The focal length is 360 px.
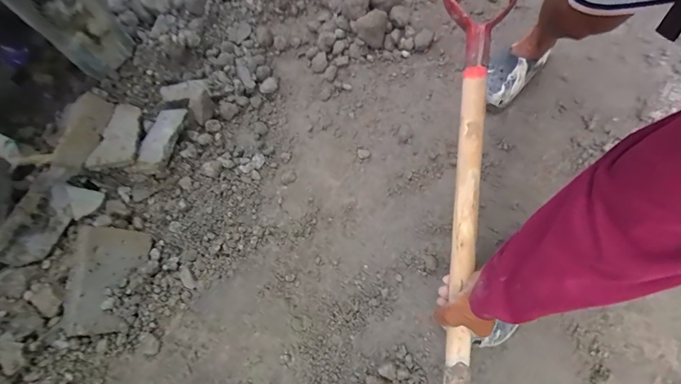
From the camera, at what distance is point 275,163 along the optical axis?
91.9 cm

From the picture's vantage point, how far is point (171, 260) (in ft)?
2.58

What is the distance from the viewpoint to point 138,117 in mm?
878

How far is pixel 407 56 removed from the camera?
1.06 meters

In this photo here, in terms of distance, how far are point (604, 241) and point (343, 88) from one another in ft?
2.85

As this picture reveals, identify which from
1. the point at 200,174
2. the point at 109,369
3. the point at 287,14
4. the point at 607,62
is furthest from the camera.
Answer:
the point at 287,14

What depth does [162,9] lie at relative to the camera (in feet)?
3.42

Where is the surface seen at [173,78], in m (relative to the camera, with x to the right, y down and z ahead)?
(-0.463, -0.314, 0.986)

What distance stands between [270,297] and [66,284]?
1.364 feet

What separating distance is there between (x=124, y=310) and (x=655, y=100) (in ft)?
4.31

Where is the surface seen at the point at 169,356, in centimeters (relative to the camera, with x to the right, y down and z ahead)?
(-33.5, 32.2, 70.0)

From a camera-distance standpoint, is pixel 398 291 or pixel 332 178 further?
pixel 332 178

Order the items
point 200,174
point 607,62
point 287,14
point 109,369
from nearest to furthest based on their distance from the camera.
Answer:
point 109,369
point 200,174
point 607,62
point 287,14

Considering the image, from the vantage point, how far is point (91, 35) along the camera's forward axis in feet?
3.06

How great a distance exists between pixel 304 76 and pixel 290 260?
569mm

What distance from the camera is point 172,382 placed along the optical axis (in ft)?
2.23

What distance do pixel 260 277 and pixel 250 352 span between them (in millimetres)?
145

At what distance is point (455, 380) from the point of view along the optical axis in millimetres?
533

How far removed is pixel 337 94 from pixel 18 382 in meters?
0.93

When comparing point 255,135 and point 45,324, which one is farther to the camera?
point 255,135

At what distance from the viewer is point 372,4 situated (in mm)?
1049

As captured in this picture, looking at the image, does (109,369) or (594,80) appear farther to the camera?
(594,80)

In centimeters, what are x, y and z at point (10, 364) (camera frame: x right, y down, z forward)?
(-59.1, 30.9, 63.8)
